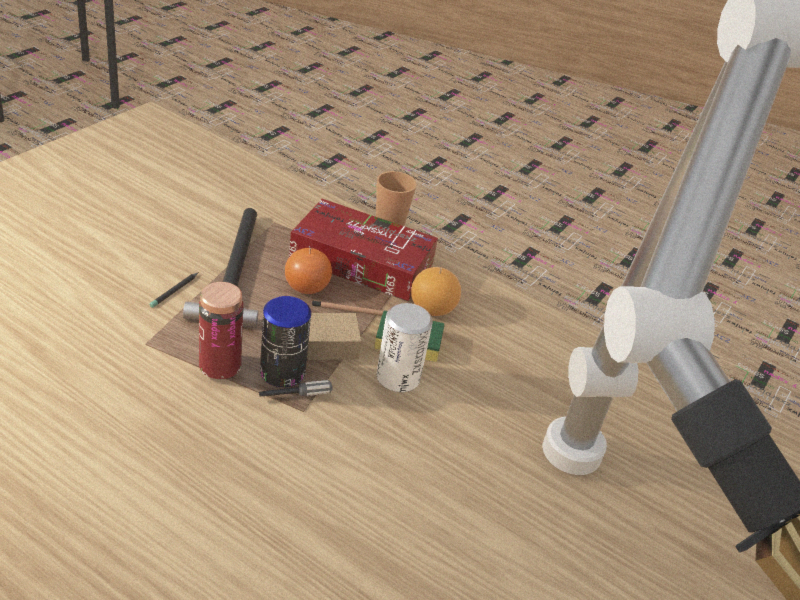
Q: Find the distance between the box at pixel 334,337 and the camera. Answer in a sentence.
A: It's roughly 1.32 metres from the lens.
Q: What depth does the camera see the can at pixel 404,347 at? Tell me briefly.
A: Depth: 1.25 metres.
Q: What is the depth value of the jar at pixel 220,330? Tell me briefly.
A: About 1.21 metres.
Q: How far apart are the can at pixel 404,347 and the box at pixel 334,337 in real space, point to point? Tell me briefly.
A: Straight line: 0.13 metres.
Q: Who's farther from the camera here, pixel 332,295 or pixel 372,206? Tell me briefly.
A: Pixel 372,206.
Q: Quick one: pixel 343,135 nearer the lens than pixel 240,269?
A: no
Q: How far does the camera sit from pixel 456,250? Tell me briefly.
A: Looks like 2.75 metres.
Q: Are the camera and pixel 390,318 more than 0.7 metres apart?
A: yes
